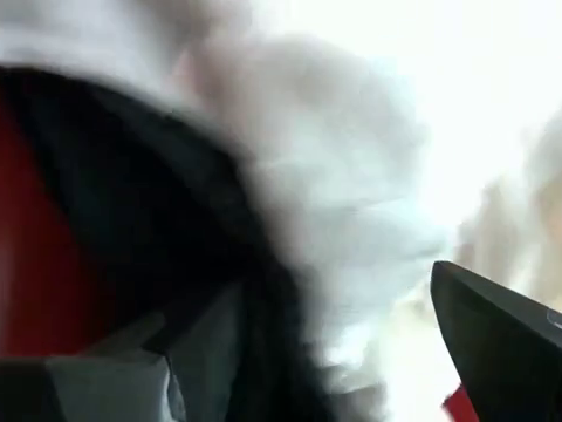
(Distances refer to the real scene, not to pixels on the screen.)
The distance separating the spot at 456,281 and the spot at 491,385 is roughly 0.024m.
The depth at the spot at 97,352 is 0.061m.
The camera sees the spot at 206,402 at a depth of 0.076m.
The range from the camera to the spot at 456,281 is 0.089m.
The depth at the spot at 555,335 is 0.060m.
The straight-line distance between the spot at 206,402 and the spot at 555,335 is 0.065m.
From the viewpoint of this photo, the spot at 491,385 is 0.076m away.
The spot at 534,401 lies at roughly 0.063m from the camera.
